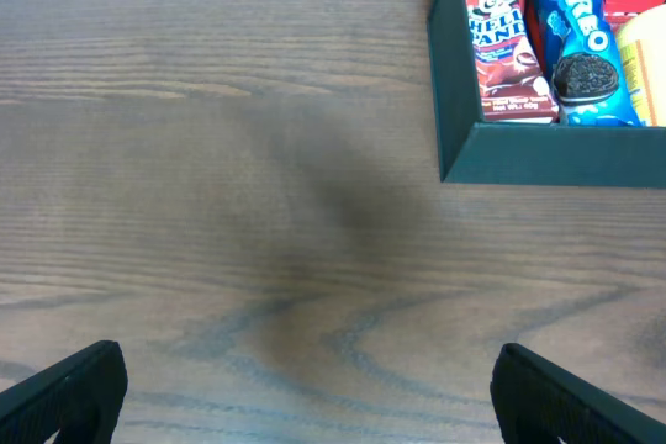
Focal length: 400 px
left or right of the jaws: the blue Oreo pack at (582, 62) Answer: right
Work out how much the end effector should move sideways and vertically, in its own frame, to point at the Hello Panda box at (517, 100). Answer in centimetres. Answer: right 15.1 cm, up 2.5 cm
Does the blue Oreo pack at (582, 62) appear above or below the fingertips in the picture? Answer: above
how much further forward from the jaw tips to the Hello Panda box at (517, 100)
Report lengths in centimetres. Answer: 22.3 cm
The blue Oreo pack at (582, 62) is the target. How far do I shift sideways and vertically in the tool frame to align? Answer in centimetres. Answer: right 19.0 cm, up 5.1 cm
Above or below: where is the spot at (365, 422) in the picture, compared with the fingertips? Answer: below
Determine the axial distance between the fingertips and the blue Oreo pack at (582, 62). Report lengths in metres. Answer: 0.221 m
